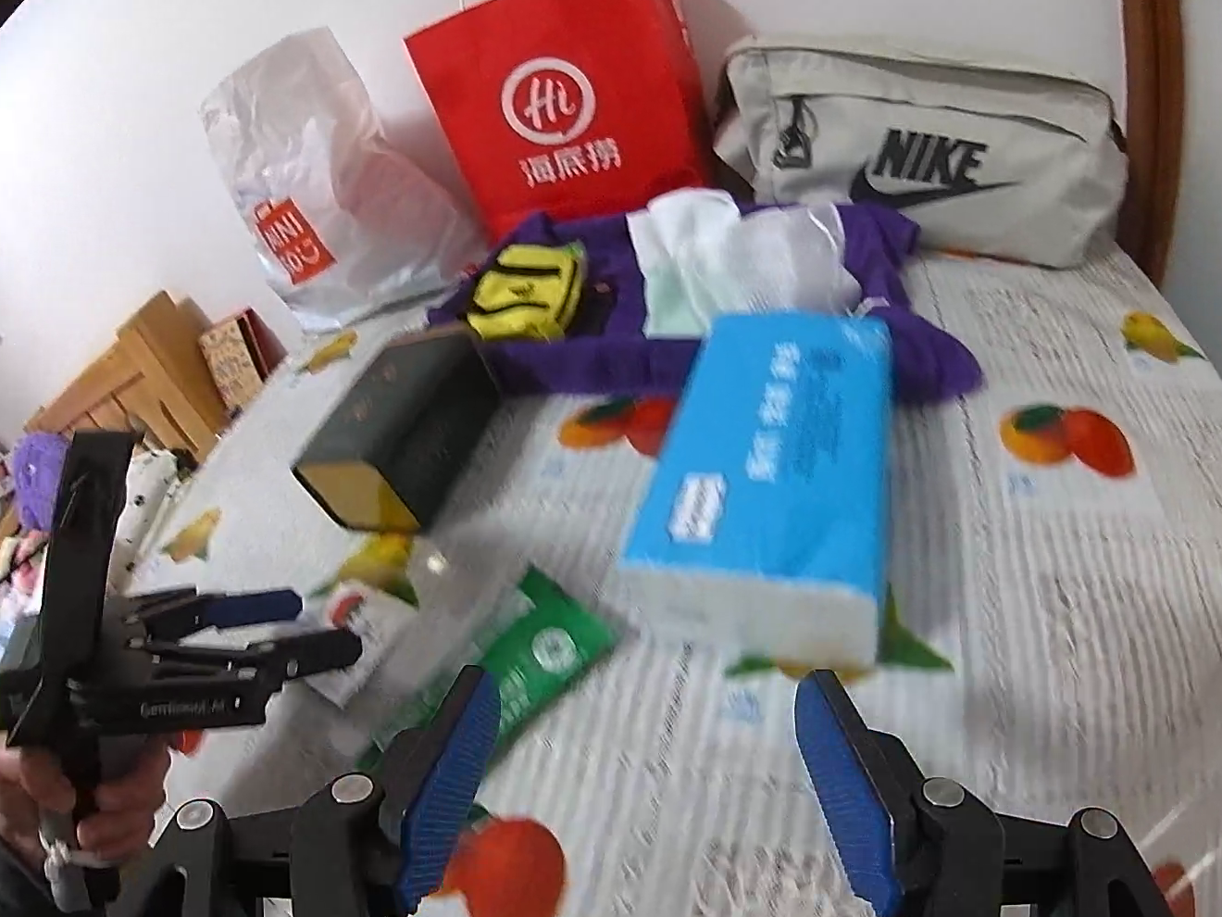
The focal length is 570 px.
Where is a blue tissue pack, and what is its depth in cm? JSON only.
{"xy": [756, 546], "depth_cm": 18.0}
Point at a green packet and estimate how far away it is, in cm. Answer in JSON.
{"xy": [541, 638], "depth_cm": 23.3}
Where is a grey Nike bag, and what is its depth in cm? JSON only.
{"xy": [1008, 162], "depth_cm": 30.3}
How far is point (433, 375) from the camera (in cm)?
30.0
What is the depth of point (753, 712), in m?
0.20
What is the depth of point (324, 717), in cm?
24.2
